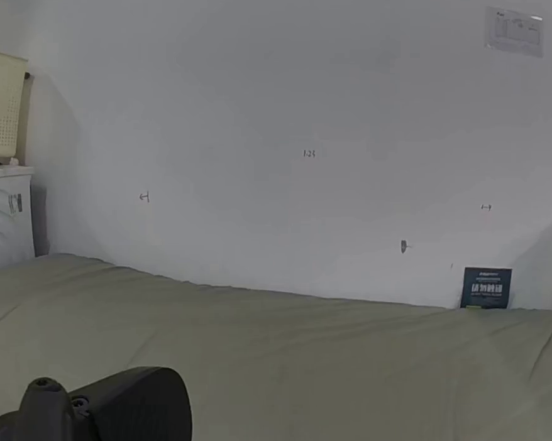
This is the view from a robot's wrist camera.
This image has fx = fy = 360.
Q1. Determine whether the surface at (510, 224) is located at a distance greater than 60 centimetres from the camera.
A1. Yes

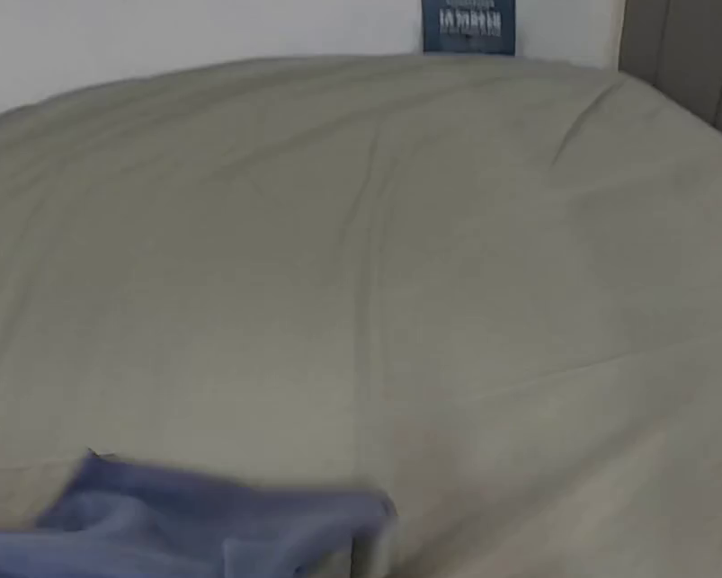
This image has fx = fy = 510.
Q2. Determine whether the surface at (190, 381) is located at a distance greater than 54 centimetres from the camera.
A2. No

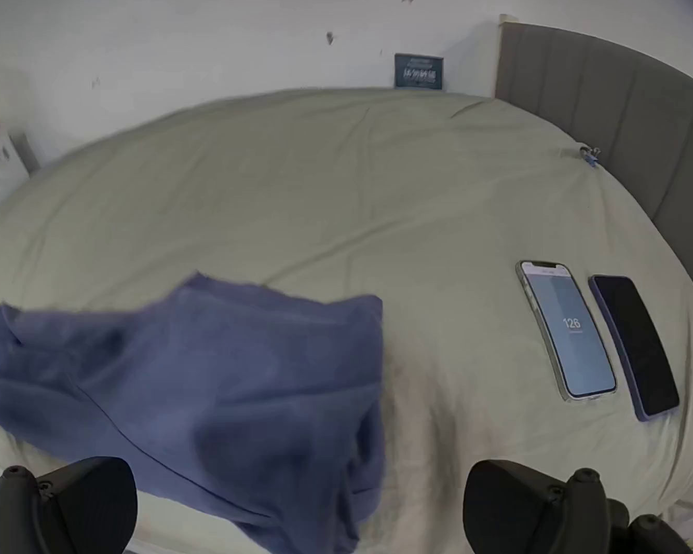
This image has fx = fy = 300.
Q3. Determine whether the surface at (511, 233) is located at a distance greater than 20 centimetres from the camera.
A3. Yes

